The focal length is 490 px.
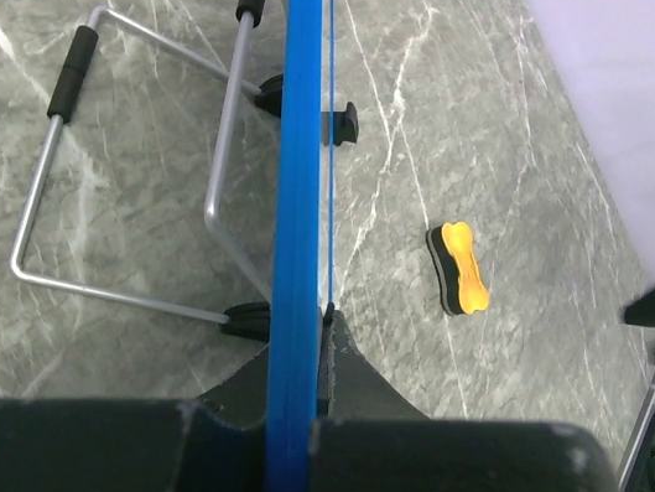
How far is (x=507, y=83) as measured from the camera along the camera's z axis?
1.807 feet

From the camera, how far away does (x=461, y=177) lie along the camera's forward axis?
0.444 meters

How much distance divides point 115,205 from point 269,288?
9.4 cm

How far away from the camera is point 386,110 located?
401mm

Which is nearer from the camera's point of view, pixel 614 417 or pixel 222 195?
pixel 222 195

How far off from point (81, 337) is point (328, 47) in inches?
10.73

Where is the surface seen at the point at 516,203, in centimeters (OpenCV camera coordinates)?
(19.5, -4.3, 49.5)

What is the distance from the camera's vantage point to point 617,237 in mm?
643

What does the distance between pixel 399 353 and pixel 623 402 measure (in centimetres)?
36.3

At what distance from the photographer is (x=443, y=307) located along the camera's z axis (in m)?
0.380

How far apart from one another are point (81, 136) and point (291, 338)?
0.738ft

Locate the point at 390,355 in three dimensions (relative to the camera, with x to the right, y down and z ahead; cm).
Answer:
(4.4, 7.6, 33.3)

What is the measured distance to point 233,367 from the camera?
0.855 feet

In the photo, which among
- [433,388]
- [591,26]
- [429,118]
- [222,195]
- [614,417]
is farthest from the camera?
[591,26]

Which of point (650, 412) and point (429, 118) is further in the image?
point (650, 412)

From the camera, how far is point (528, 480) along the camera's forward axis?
0.098ft

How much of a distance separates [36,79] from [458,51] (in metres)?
0.401

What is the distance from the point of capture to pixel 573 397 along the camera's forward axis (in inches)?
18.45

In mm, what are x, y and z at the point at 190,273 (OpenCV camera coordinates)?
(-73, 15, 260)

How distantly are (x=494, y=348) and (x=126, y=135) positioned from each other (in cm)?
32.4

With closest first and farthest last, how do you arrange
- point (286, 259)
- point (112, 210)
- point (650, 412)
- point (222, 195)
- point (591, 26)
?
point (286, 259) < point (112, 210) < point (222, 195) < point (650, 412) < point (591, 26)

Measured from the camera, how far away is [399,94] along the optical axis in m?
0.418

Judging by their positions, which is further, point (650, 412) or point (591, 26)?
point (591, 26)
